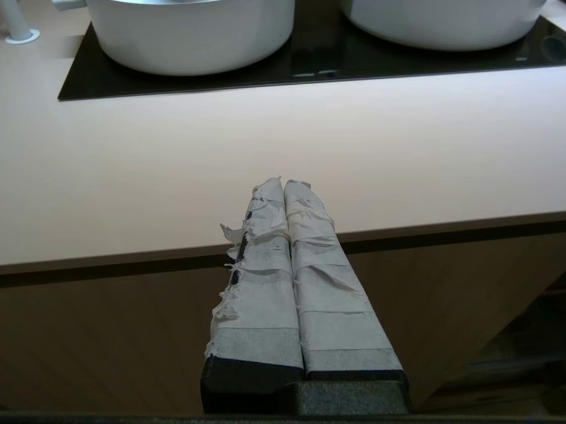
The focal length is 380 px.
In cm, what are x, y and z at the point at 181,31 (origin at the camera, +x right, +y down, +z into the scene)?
(-12.6, -22.5, 46.4)

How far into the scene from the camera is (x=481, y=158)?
43.4 cm

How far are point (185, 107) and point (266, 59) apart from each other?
0.162 m

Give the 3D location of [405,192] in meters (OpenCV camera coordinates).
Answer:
(0.122, -0.020, 0.393)

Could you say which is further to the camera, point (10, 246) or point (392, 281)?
point (392, 281)

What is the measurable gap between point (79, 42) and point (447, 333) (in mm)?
738

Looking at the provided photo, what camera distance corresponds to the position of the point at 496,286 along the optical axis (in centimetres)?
48.4

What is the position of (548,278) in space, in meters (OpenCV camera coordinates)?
(0.328, 0.083, 0.493)

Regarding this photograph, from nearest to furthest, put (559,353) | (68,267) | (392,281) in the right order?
(68,267) < (392,281) < (559,353)

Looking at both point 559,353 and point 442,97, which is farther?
point 559,353

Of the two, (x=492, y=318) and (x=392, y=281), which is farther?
(x=492, y=318)

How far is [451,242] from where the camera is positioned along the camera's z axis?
0.395 meters

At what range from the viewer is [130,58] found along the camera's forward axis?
510 mm

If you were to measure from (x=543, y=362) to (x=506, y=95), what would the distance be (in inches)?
29.36

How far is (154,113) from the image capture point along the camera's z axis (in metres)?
0.470

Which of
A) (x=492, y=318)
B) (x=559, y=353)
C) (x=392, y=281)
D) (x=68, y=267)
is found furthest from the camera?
(x=559, y=353)

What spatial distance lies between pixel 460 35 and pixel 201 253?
491 mm

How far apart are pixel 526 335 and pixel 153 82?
1.027 meters

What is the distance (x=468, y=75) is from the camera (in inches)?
21.86

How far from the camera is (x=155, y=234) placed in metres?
0.340

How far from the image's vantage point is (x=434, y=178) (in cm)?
41.0

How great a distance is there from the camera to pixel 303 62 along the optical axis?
566mm

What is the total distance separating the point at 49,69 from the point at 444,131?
555mm
